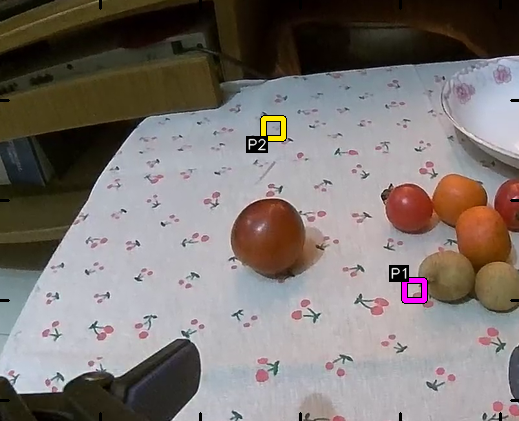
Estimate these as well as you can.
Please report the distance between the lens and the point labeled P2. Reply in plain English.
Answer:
Close to 42.6 cm.
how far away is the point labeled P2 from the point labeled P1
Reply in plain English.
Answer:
It comes to 22.3 cm.
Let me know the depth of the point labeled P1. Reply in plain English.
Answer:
That's 25.1 cm.
